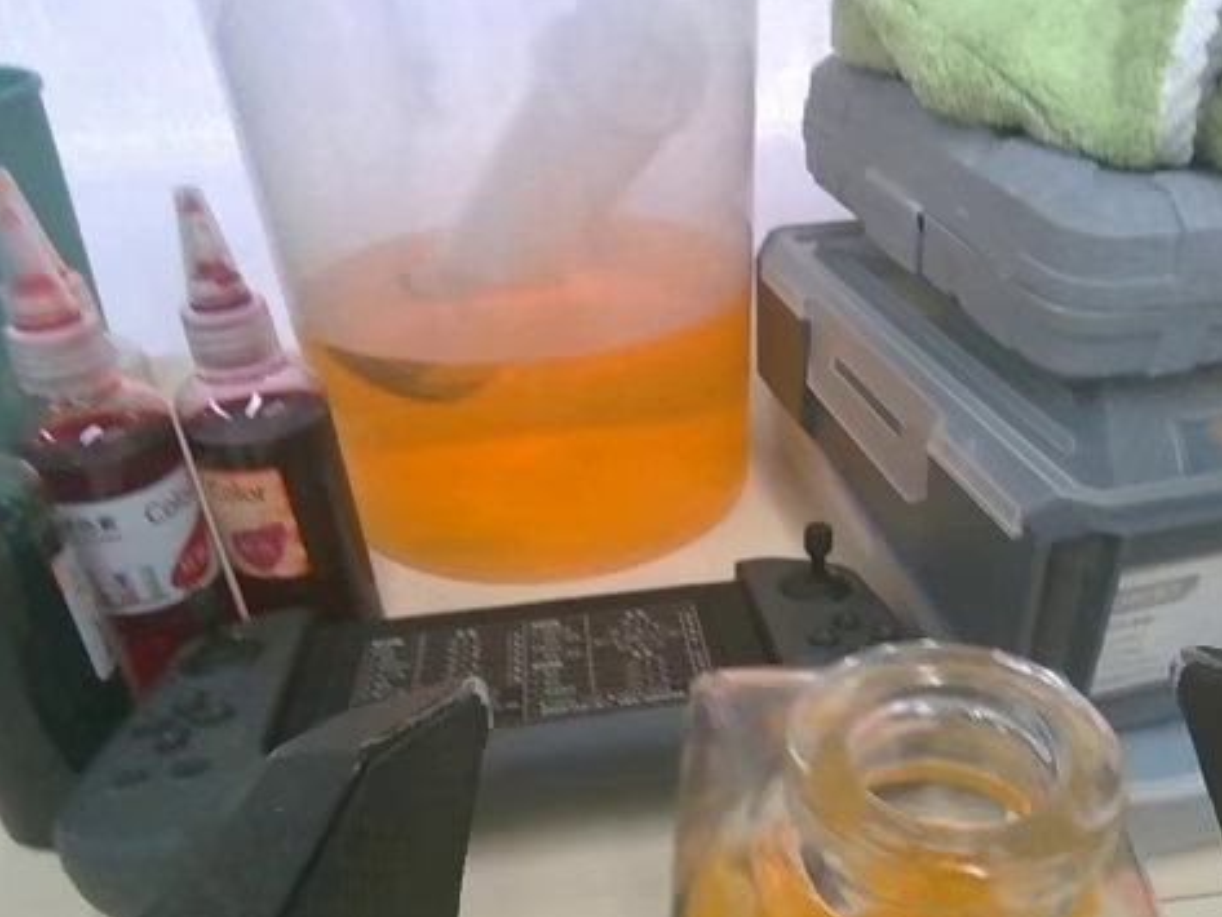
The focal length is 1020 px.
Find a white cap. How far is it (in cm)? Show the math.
Position in the image: (228, 321)
Edge pixels: (187, 188), (241, 369)
Apparent span = sqrt((241 - 187)^2 + (369 - 188)^2) = 189 px
Actual span ≈ 4.6 cm
Depth = focal length * actual span / apparent span = 1020 * 4.6 / 189 = 24.8 cm
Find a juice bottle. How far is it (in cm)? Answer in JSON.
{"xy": [102, 443], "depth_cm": 24.6}
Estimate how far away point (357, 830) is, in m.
0.068
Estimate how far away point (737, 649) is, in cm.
26.9
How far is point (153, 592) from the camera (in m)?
0.263
